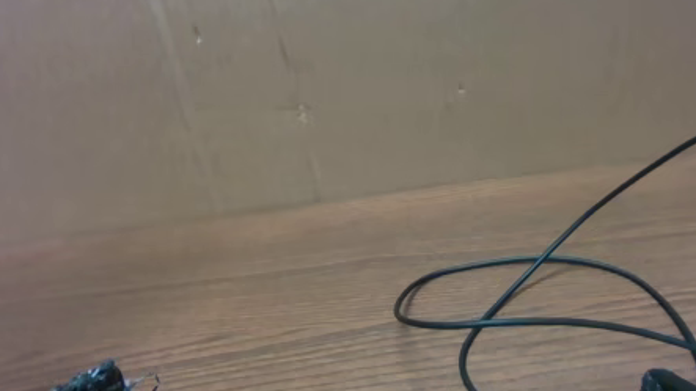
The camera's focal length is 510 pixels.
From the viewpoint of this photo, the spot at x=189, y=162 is 68.1cm away.
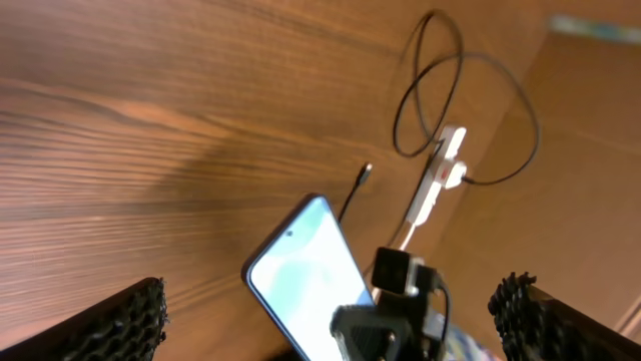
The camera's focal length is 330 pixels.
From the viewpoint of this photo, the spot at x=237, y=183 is 29.5cm away.
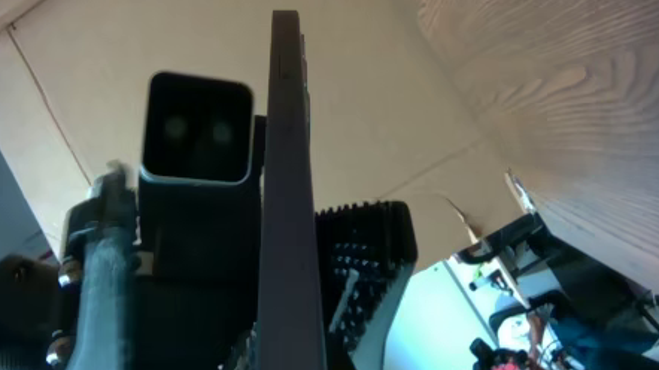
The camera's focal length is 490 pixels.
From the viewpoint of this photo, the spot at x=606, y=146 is 41.4cm away.
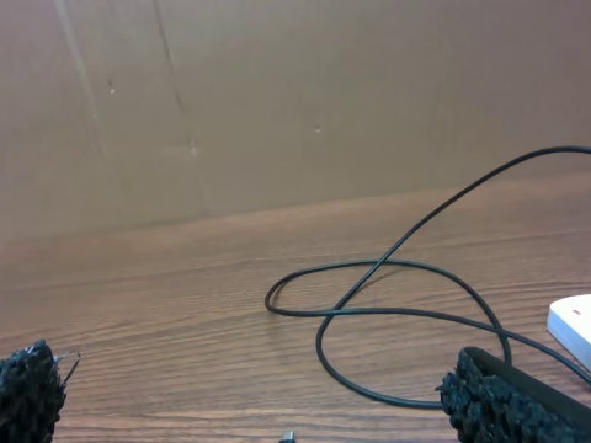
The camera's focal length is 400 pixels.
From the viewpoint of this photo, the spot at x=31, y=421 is 7.8cm away.
